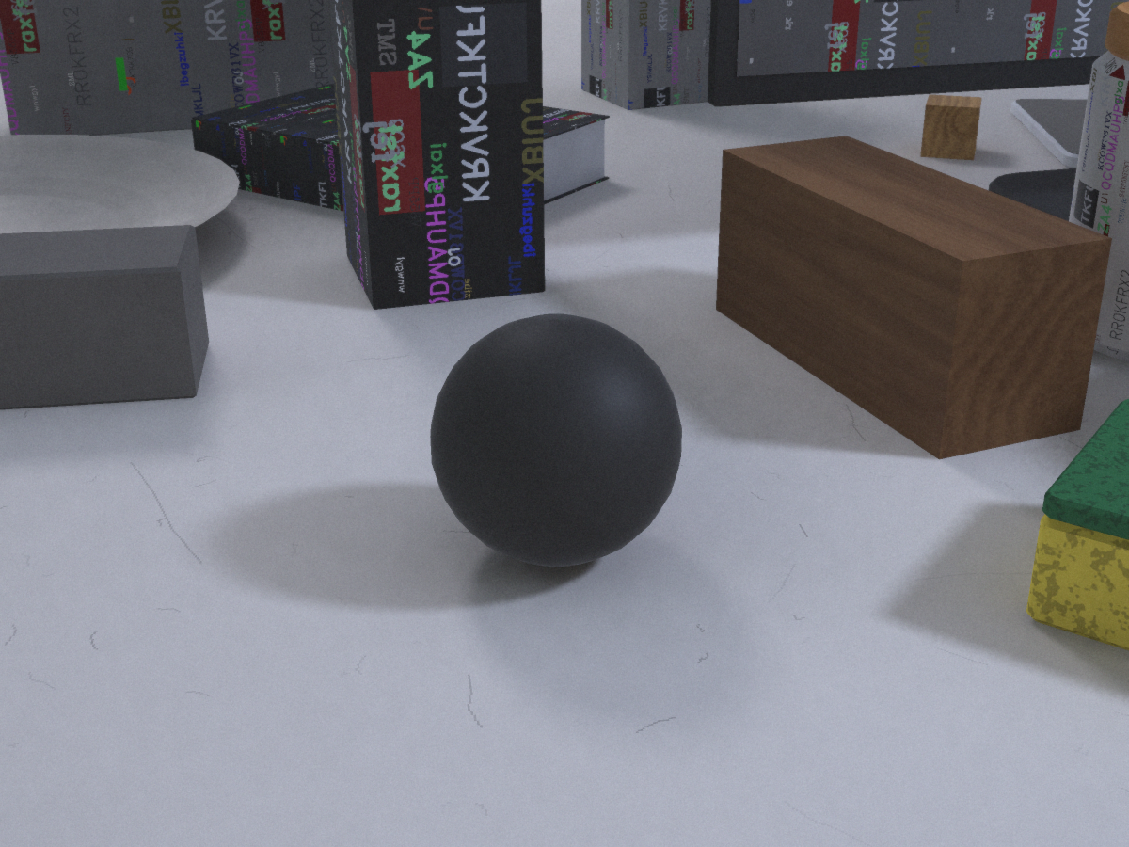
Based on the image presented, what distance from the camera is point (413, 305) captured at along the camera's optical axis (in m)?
0.56

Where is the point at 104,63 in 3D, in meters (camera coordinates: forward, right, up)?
(0.818, -0.271, 0.212)

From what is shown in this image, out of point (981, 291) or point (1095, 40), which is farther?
point (1095, 40)

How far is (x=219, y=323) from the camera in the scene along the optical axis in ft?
1.78

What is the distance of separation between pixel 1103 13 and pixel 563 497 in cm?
38.4

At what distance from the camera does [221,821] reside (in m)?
0.28

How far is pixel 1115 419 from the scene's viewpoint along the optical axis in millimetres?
373

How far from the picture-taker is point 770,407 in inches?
18.42

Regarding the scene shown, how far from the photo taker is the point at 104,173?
708 millimetres

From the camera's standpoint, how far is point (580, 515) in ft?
1.12

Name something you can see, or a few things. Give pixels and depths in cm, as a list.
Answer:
- ball (555, 439): 33.5 cm

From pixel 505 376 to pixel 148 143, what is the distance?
452 millimetres

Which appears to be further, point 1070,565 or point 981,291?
point 981,291

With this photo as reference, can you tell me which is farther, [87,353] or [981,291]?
[87,353]

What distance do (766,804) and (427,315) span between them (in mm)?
305

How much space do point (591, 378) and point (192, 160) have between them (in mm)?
423

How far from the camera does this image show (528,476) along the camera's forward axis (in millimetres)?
337

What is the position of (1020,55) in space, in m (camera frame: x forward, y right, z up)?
(0.582, 0.191, 0.154)
